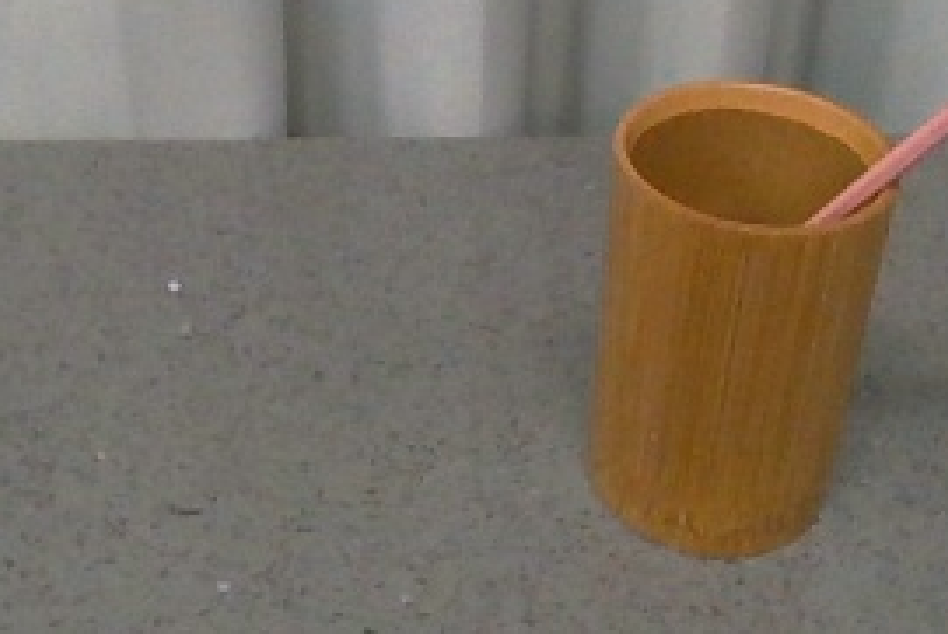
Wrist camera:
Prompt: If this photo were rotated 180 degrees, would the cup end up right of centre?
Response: No

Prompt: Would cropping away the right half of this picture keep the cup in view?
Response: No

